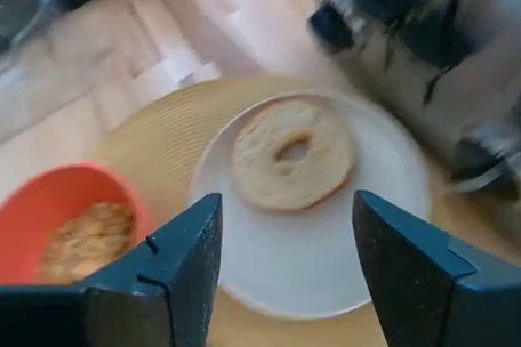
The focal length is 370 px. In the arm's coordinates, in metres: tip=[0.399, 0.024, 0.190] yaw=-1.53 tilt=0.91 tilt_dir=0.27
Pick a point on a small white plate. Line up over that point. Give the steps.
Small white plate: at (290, 267)
Spot straight below the gripper: (341, 292)
Error right in the picture ~ -0.036 m
Error up in the picture ~ 0.019 m
Picture right, in the arm's axes = (cos(yaw), sin(yaw)) = (cos(-1.53), sin(-1.53)) = (0.041, -0.999)
Picture up, in the arm's axes = (-sin(yaw), cos(yaw)) = (0.999, 0.041)
Move = error right * picture right + error up * picture up = -0.036 * (0.041, -0.999) + 0.019 * (0.999, 0.041) = (0.018, 0.037) m
Goal = tip + move = (0.399, 0.024) + (0.018, 0.037) = (0.417, 0.061) m
Distance to move = sqrt(0.018**2 + 0.037**2) = 0.041 m
Lined up to begin with (within 0.02 m)? 0.041 >= 0.02, so no
